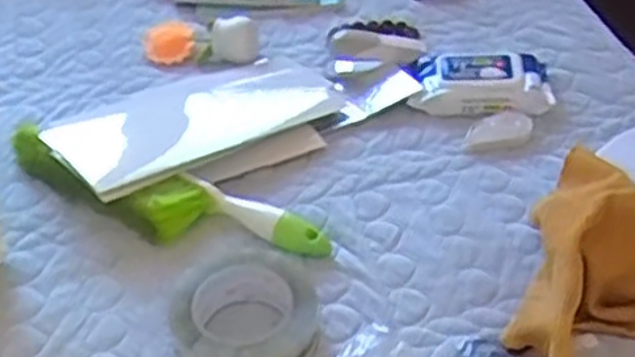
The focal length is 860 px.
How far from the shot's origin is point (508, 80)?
3.076ft

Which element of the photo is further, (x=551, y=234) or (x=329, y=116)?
(x=329, y=116)

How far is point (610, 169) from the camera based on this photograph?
0.737 meters

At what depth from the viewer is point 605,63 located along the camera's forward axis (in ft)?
3.189

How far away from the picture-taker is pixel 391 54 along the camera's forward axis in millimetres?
987

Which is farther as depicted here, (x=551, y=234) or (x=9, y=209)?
(x=9, y=209)

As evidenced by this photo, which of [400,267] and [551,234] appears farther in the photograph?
[400,267]

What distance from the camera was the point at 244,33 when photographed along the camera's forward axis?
1.009 m

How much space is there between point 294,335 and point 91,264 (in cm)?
21.9

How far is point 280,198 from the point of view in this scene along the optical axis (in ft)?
2.762

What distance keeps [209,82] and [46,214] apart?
26.6 cm

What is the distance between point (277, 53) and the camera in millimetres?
1039

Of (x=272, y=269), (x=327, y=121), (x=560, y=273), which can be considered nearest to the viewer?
(x=560, y=273)

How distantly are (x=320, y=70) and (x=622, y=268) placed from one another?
1.461ft

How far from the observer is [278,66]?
1018 millimetres

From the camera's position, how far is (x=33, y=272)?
0.782m

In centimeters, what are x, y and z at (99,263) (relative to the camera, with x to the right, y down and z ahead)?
(-19.6, 7.6, 79.1)

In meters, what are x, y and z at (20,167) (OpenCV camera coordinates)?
(-0.289, -0.010, 0.867)

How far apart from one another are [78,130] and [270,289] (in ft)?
0.919

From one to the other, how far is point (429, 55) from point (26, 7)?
1.671 ft

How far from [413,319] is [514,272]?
110 millimetres

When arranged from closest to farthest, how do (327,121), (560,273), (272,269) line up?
(560,273) → (272,269) → (327,121)

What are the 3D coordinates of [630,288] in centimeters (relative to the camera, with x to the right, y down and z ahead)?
(26.6, 9.3, 71.4)
